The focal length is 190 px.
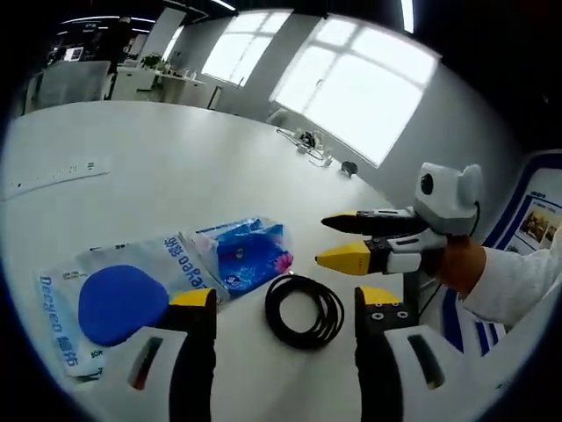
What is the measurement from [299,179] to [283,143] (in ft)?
1.49

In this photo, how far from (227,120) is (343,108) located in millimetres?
1608

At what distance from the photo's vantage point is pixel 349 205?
71.4cm

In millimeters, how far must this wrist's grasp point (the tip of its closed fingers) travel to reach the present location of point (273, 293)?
107

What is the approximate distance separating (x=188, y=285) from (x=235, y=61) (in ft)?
12.49

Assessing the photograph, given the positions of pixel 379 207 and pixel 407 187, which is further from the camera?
pixel 407 187

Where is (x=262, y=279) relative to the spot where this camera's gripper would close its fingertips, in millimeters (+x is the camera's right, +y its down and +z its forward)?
(-29, 45, 111)

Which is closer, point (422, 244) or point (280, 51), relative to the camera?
point (422, 244)

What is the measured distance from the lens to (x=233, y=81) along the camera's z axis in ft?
8.78

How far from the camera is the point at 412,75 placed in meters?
1.31

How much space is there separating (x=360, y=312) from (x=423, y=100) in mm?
2240

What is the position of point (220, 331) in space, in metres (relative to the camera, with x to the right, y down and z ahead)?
(-0.068, 0.129, 0.154)

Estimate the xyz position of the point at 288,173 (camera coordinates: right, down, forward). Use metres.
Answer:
(0.008, -0.120, 0.630)

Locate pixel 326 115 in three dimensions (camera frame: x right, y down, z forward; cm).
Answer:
(49.0, -113.6, 202.7)

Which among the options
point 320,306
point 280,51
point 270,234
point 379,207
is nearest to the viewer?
point 320,306

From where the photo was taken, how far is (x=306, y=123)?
7.043 feet

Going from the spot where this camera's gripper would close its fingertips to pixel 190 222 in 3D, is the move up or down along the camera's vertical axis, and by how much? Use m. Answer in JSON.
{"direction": "up", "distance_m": 0.029}

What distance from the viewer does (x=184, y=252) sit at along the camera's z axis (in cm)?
18.3

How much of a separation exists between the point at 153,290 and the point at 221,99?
128.00 inches

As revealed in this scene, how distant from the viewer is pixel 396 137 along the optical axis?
5.273 feet

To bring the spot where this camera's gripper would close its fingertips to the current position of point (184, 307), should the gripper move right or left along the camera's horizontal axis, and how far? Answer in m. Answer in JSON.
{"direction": "left", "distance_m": 0.054}

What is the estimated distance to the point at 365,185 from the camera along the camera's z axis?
1.39m

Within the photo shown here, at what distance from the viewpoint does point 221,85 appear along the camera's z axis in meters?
2.77

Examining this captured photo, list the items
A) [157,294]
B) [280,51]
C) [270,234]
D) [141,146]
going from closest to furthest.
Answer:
[157,294], [270,234], [141,146], [280,51]

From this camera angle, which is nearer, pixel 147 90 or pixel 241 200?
pixel 241 200

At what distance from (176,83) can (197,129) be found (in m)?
3.07

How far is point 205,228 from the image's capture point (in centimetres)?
25.9
